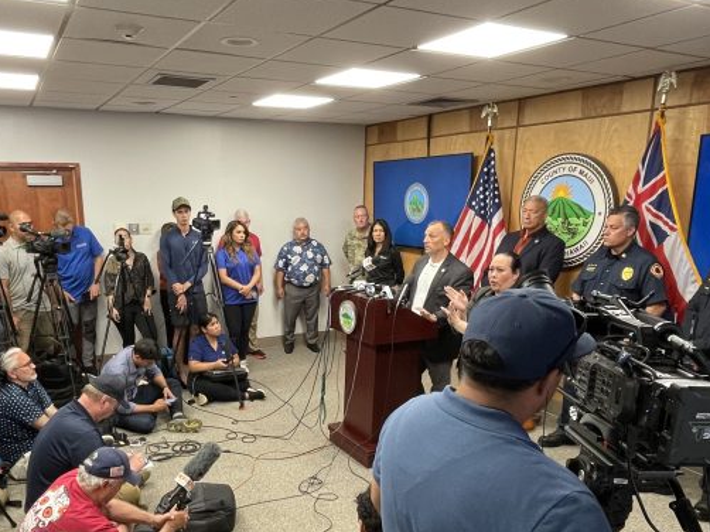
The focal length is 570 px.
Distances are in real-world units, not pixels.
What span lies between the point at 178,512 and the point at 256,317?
4263 mm

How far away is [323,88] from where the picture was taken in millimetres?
5038

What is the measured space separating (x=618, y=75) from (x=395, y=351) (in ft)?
8.68

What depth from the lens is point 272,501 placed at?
341 centimetres

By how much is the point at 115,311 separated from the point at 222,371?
1.25m

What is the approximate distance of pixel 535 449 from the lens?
1072 mm

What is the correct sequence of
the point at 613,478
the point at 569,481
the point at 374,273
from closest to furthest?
1. the point at 569,481
2. the point at 613,478
3. the point at 374,273

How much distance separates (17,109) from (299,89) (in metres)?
2.88

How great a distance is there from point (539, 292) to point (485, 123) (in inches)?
197

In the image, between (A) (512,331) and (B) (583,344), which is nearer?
(A) (512,331)

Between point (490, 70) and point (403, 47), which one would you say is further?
point (490, 70)

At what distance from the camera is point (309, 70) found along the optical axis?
4.30 meters

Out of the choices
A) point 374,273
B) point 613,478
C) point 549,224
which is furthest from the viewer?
point 374,273

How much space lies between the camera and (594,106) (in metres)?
5.12

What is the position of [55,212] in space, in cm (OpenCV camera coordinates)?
(-316, -53, 581)

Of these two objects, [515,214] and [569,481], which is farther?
[515,214]

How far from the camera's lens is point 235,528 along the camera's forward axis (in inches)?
122

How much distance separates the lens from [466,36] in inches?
140

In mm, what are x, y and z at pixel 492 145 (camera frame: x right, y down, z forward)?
(1245, -1075, 5906)

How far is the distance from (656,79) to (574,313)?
398cm

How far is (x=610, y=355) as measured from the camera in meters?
1.52

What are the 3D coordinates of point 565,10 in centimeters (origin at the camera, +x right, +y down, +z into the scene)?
(95, -116, 309)

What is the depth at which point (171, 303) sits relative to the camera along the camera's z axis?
5.83 m
